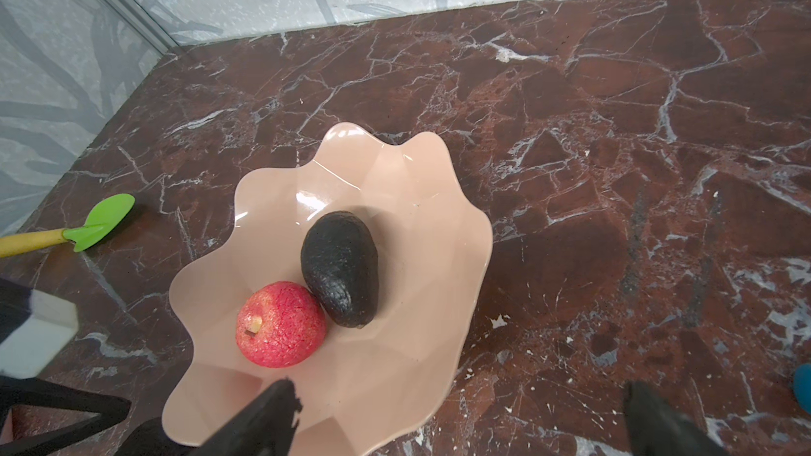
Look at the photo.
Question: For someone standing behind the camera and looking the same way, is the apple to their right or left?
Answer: left

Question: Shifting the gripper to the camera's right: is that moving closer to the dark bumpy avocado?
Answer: no

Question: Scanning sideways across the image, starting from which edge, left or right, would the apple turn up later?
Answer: right

